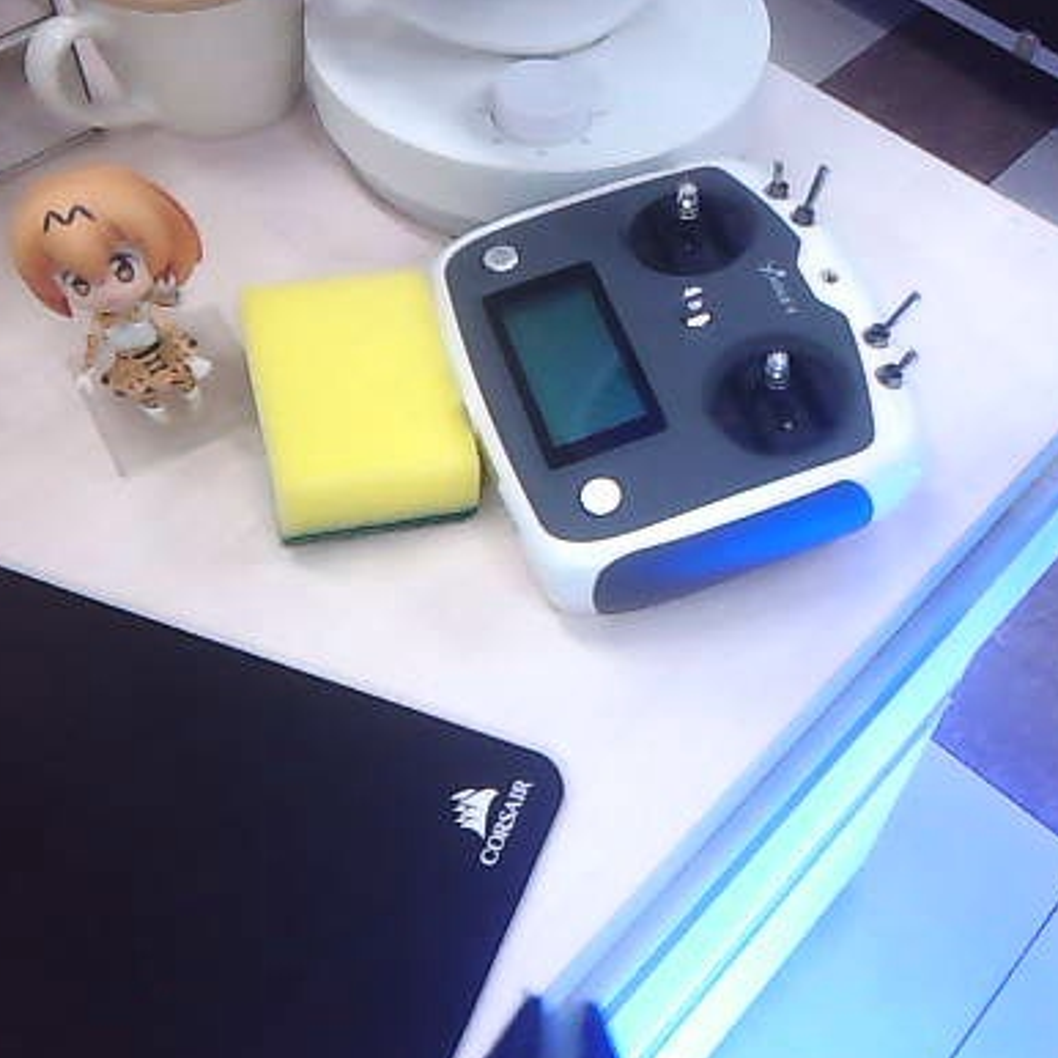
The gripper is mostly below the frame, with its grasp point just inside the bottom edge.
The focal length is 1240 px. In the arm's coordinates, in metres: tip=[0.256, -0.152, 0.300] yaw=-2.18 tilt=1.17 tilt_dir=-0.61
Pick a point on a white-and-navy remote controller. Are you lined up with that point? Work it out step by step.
White-and-navy remote controller: pixel (675, 374)
Spot straight below the gripper: below the image
Error right in the image ≈ 0.005 m
Error up in the image ≈ 0.284 m
Image right, in the arm's axes = (cos(yaw), sin(yaw)) = (cos(-2.18), sin(-2.18)) = (-0.572, -0.820)
Image up, in the arm's axes = (-sin(yaw), cos(yaw)) = (0.820, -0.572)
Move = error right × image right + error up × image up = 0.005 × (-0.572, -0.820) + 0.284 × (0.820, -0.572) = (0.230, -0.167) m
New position = tip + move = (0.256, -0.152) + (0.230, -0.167) = (0.486, -0.319) m
Length of the move = √(0.230² + (-0.167)²) = 0.284 m
Lined up (within 0.02 m)? 0.284 ≥ 0.02, so no
